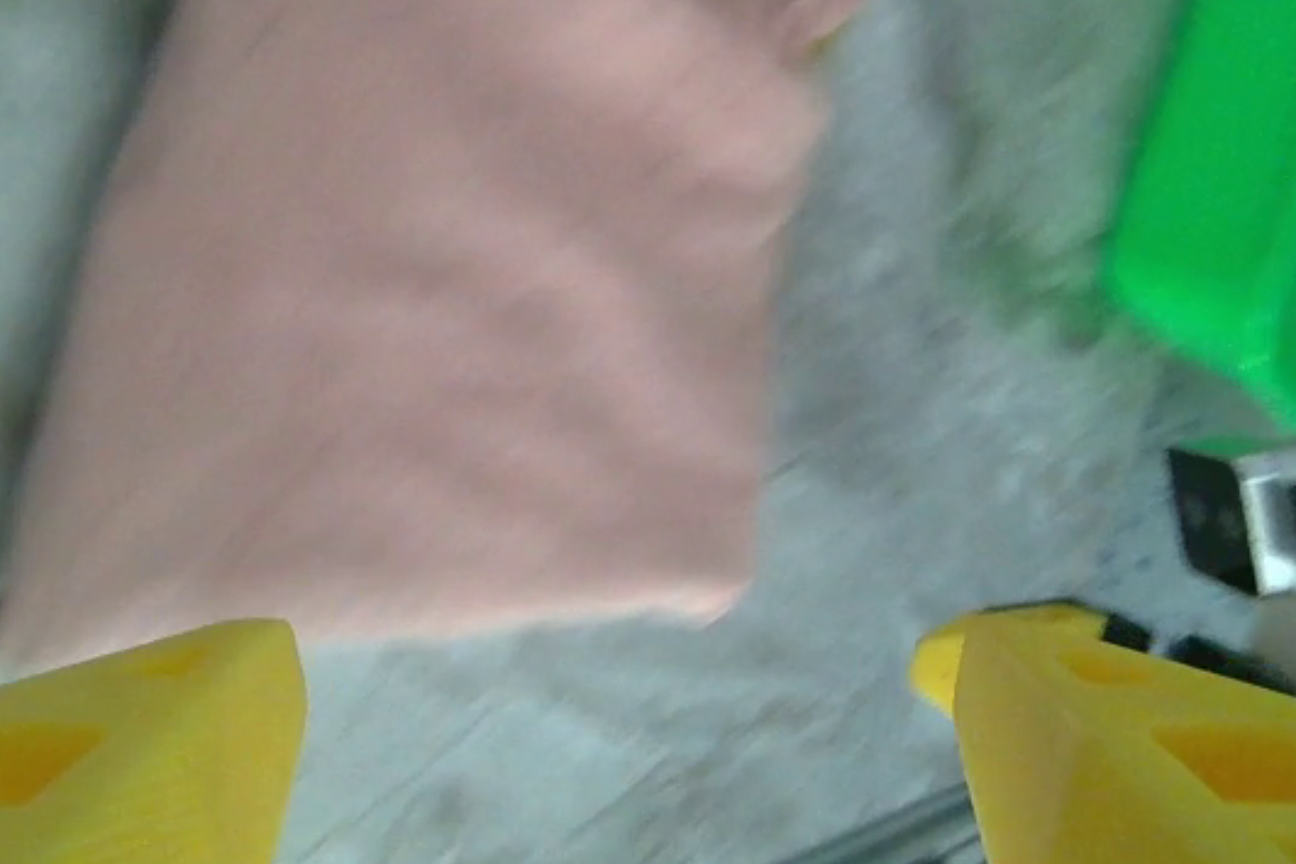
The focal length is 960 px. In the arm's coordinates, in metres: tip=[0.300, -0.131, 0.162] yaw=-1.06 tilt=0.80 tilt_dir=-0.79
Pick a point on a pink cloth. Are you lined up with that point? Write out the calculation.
Pink cloth: at (416, 355)
Going straight down, the gripper lands at: (159, 379)
Offset right in the picture ≈ 0.052 m
Offset up in the picture ≈ -0.005 m (as if seen from straight overhead; perspective puts the point's pixel above the landing spot)
Picture right, in the arm's axes = (cos(yaw), sin(yaw)) = (cos(-1.06), sin(-1.06)) = (0.489, -0.872)
Picture up, in the arm's axes = (-sin(yaw), cos(yaw)) = (0.872, 0.489)
Move = offset right * picture right + offset up * picture up = 0.052 * (0.489, -0.872) + (-0.005) * (0.872, 0.489) = (0.021, -0.048) m
New position = tip + move = (0.300, -0.131) + (0.021, -0.048) = (0.321, -0.179) m
Distance to move = sqrt(0.021^2 + (-0.048)^2) = 0.052 m
Lined up (within 0.02 m)? 0.052 >= 0.02, so no
